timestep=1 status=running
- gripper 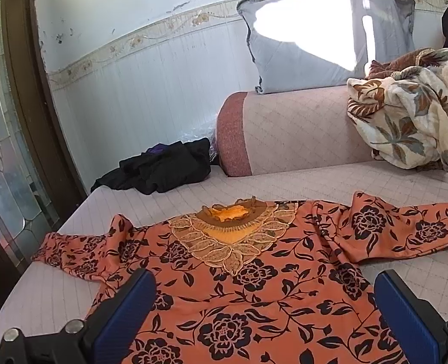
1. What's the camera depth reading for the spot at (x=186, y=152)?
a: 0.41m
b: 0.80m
b: 0.80m
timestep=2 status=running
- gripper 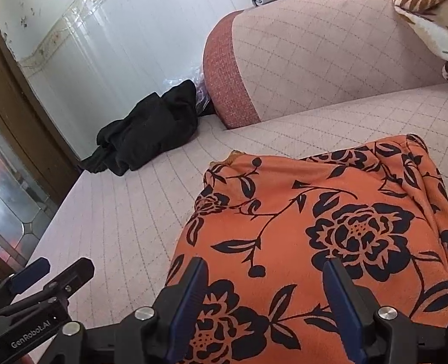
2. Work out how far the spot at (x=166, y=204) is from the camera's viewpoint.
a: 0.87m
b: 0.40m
b: 0.40m
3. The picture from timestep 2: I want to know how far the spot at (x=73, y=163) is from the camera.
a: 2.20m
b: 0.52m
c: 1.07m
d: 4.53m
c: 1.07m
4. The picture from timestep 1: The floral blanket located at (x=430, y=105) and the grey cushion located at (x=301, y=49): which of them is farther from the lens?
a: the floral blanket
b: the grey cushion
b: the grey cushion
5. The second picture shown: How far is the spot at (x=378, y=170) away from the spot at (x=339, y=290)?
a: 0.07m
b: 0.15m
b: 0.15m
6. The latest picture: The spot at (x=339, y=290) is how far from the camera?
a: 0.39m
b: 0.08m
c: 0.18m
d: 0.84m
b: 0.08m
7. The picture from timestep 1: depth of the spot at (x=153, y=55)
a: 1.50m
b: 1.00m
b: 1.00m
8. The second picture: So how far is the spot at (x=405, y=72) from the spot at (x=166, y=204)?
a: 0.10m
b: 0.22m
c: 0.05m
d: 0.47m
d: 0.47m
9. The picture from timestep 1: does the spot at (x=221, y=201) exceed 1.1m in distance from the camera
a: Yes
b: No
b: No
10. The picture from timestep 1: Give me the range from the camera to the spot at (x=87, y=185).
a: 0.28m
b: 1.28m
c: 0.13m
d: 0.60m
b: 1.28m
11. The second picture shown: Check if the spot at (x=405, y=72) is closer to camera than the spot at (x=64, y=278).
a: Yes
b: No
b: No
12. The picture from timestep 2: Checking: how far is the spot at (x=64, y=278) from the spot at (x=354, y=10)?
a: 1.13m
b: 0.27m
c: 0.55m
c: 0.55m
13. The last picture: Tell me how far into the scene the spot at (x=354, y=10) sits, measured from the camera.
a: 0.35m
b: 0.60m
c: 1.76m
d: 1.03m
a: 0.35m
